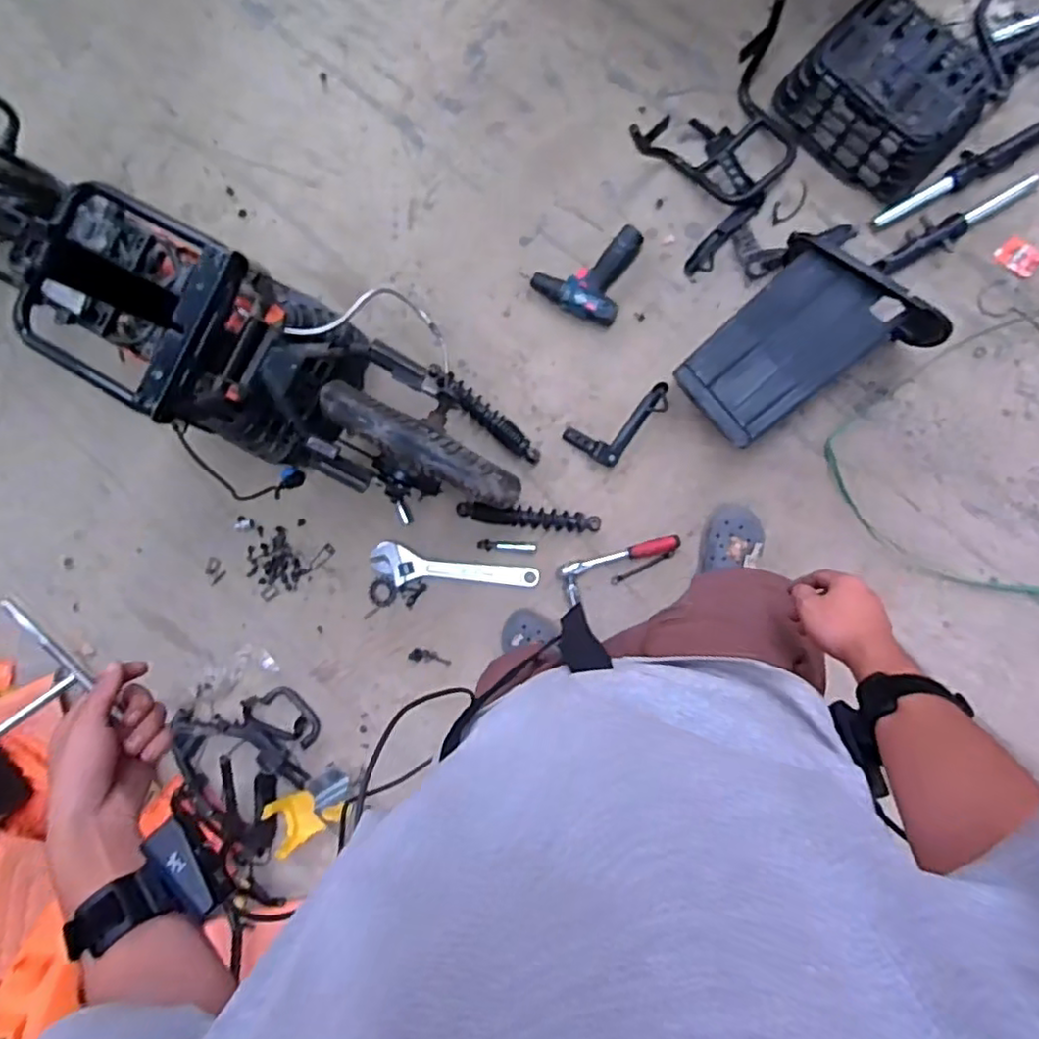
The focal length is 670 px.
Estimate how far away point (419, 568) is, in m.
1.342
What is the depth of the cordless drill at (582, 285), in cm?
129.8
